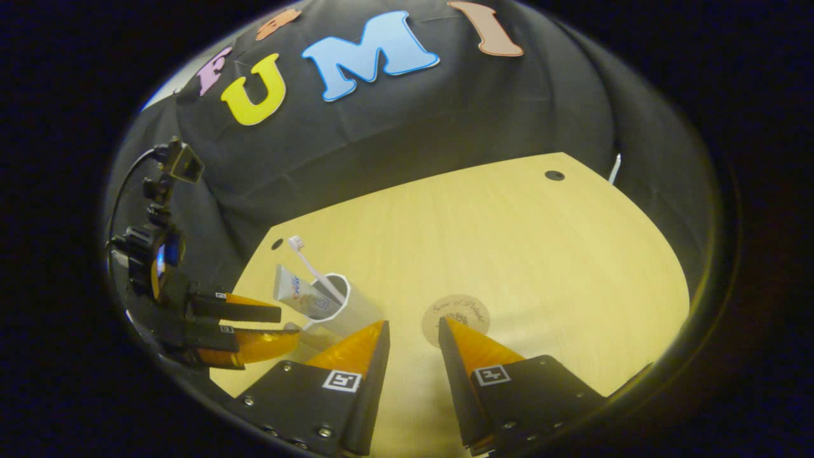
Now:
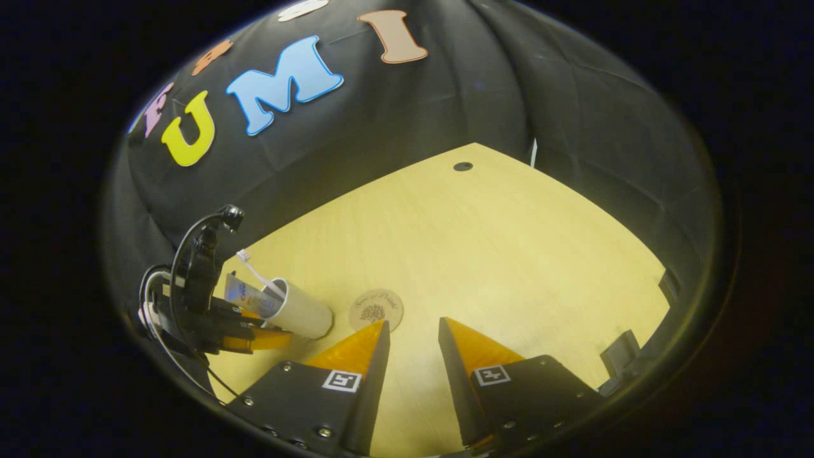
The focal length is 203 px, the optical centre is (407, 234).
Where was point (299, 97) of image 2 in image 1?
[387, 69]
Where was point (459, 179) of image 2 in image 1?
[550, 188]
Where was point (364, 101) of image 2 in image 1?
[460, 85]
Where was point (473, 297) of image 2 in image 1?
[562, 320]
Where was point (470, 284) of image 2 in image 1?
[561, 305]
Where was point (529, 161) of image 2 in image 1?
[606, 182]
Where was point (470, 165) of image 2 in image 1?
[562, 176]
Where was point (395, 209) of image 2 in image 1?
[483, 206]
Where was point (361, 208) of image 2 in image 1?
[443, 197]
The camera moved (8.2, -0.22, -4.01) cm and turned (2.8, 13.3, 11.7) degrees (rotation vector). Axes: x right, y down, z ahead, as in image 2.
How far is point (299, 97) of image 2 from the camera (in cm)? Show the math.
Same point in image 1: (387, 69)
Lens distortion: too large to triangulate
Estimated depth ≈ 40.9 cm
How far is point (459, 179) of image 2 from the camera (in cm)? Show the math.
Same point in image 1: (550, 188)
Lens distortion: too large to triangulate
Estimated depth ≈ 50.5 cm
